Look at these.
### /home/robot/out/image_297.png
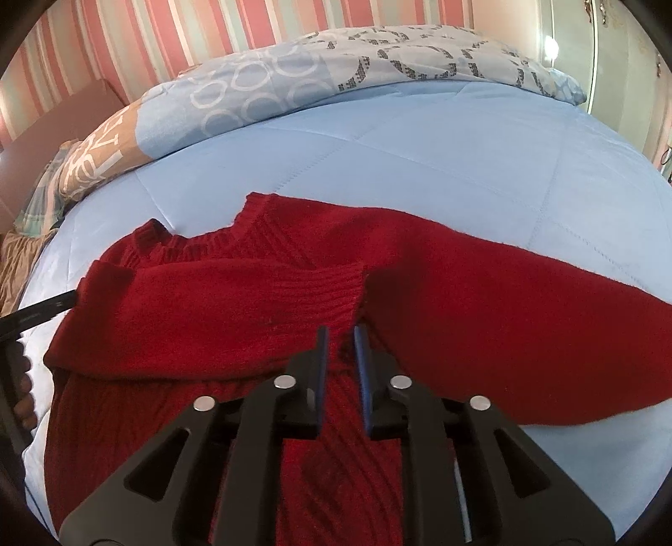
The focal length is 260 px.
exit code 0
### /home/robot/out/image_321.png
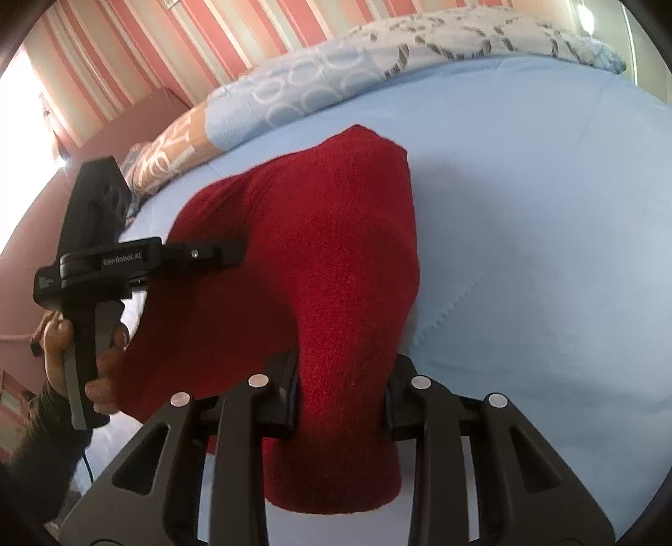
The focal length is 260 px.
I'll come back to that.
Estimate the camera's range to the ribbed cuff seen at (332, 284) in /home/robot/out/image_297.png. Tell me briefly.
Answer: Maybe 163 mm.
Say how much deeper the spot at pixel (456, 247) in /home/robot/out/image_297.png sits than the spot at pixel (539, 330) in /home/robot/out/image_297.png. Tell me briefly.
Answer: 52 mm, approximately.
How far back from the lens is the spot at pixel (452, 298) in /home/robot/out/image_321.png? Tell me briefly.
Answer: Depth: 147 mm.
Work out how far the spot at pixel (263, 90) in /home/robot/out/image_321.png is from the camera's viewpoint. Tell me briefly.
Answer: 519 mm, roughly.
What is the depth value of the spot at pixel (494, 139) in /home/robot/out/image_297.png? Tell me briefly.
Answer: I'd say 280 mm.
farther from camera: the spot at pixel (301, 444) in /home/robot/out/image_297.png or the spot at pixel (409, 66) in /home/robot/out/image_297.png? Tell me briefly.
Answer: The farther one is the spot at pixel (409, 66) in /home/robot/out/image_297.png.
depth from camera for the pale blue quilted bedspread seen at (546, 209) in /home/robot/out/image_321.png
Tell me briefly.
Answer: That's 148 mm.
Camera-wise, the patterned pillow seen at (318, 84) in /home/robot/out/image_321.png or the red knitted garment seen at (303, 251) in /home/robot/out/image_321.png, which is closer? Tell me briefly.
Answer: The red knitted garment is the nearer one.
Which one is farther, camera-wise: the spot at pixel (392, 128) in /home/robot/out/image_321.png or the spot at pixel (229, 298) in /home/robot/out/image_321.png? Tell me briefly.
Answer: That's the spot at pixel (392, 128) in /home/robot/out/image_321.png.
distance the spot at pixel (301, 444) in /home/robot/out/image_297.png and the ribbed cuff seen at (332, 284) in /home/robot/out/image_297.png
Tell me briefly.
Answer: I get 97 mm.
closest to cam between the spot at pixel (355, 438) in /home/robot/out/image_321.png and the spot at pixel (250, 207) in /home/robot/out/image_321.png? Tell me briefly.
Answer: the spot at pixel (355, 438) in /home/robot/out/image_321.png
